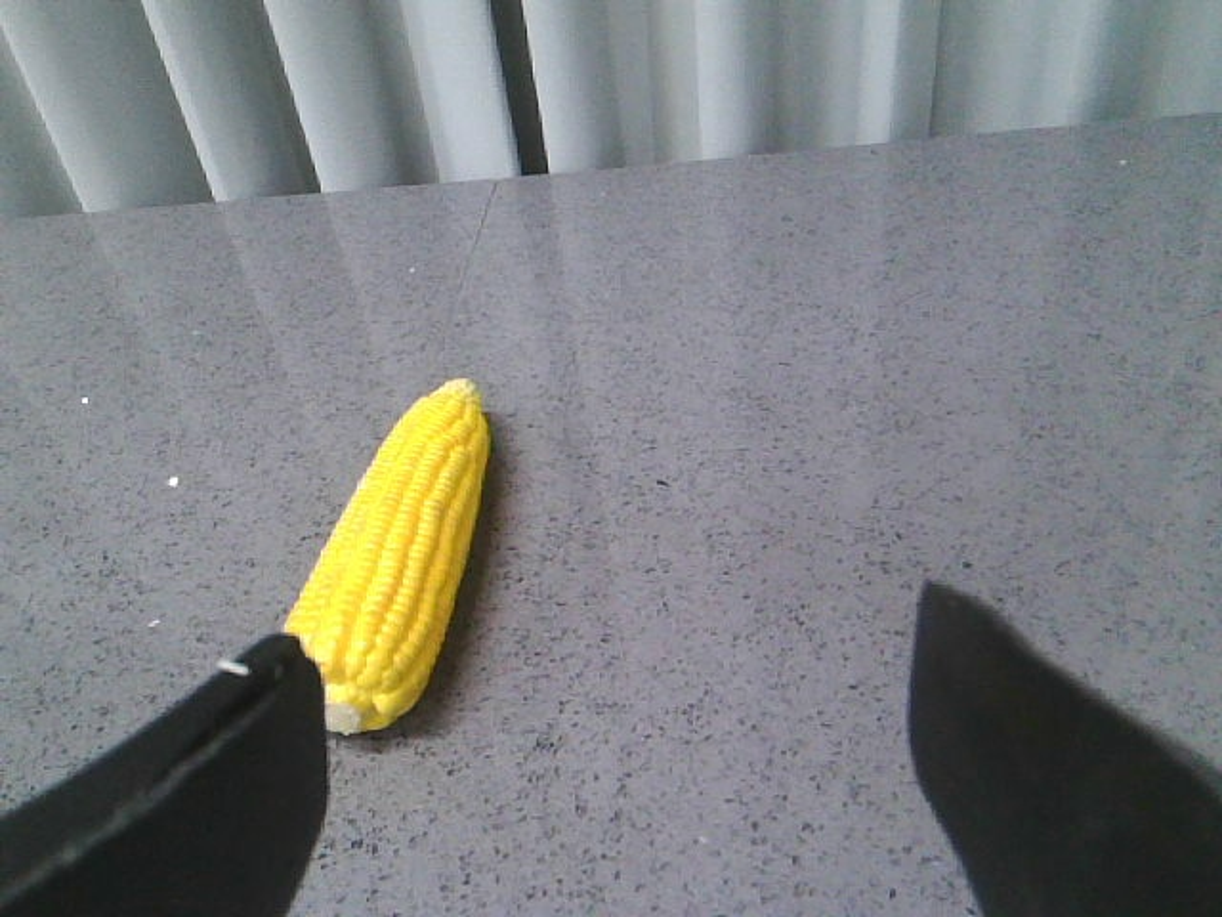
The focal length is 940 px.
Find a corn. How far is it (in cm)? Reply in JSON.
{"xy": [371, 612], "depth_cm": 30.4}
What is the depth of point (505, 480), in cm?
42.0
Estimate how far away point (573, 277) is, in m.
0.57
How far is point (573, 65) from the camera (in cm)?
67.0
